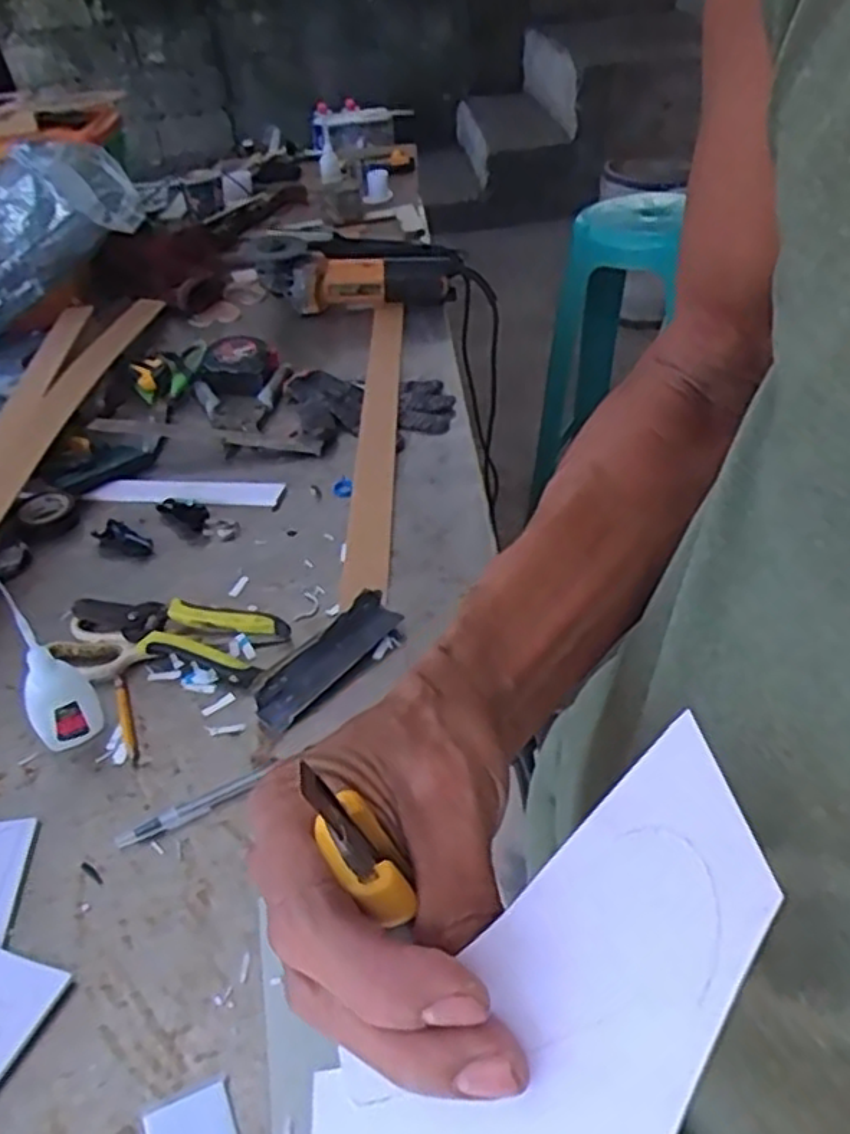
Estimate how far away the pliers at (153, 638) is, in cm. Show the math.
Opposite edges: (71, 632), (289, 640)
Actual span parallel to the image plane ≈ 17.2 cm
Apparent span = √((289 − 71)² + (640 − 632)²) = 218 px
Focal length ≈ 840 px
Distance from the camera = focal length × actual span ÷ apparent span = 840 × 17.2 ÷ 218 = 66.3 cm
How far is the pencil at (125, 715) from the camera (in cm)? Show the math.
Opposite edges: (118, 677), (134, 767)
Actual span parallel to the image plane ≈ 6.5 cm
Apparent span = √((134 − 118)² + (767 − 677)²) = 91 px
Distance from the camera = focal length × actual span ÷ apparent span = 840 × 6.5 ÷ 91 = 60.0 cm
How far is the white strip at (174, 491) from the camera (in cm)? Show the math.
Opposite edges: (96, 489), (284, 495)
Actual span parallel to the image plane ≈ 18.7 cm
Apparent span = √((284 − 96)² + (495 − 489)²) = 188 px
Distance from the camera = focal length × actual span ÷ apparent span = 840 × 18.7 ÷ 188 = 83.6 cm
